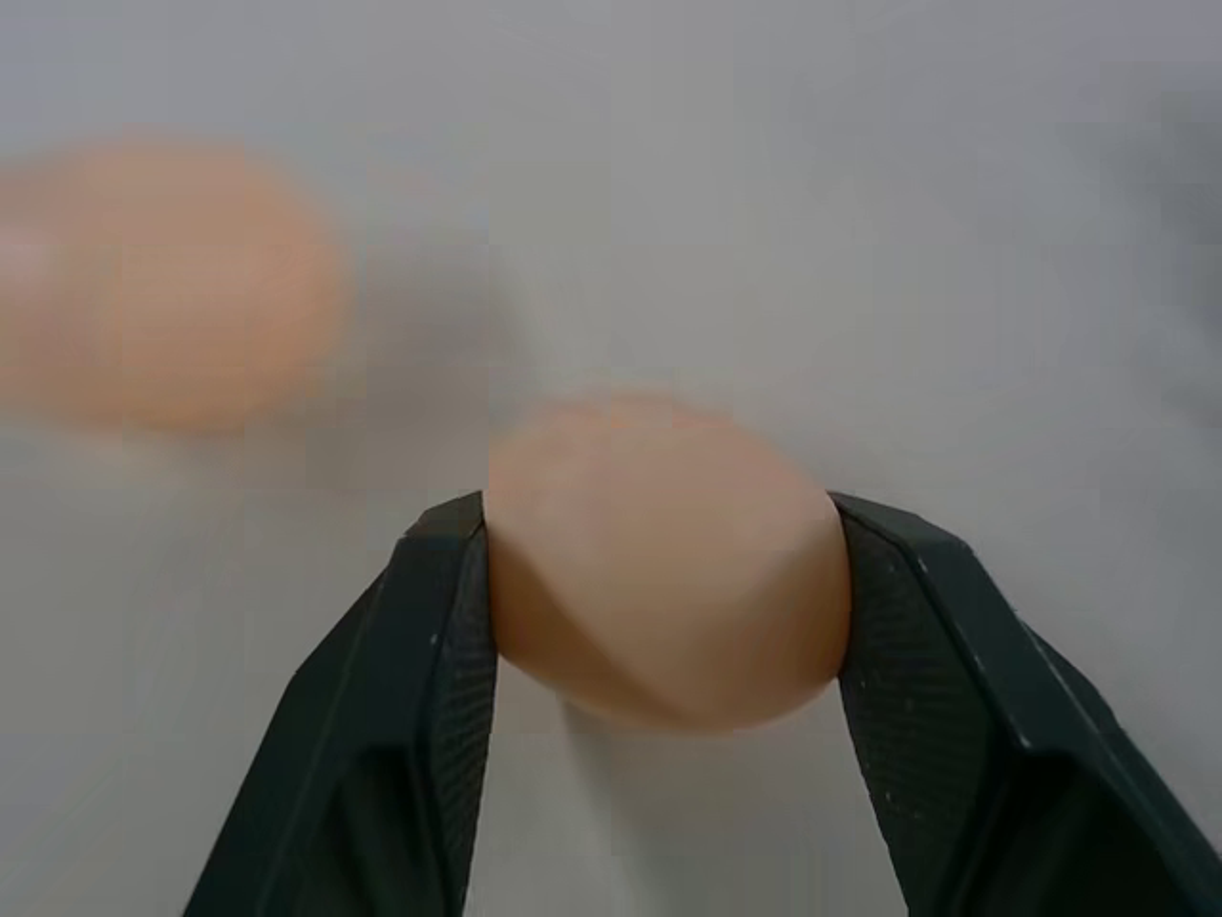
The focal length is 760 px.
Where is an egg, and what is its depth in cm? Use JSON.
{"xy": [669, 562], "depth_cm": 7.9}
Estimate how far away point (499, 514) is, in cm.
8.3
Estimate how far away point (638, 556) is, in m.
0.080
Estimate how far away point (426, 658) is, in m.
0.064
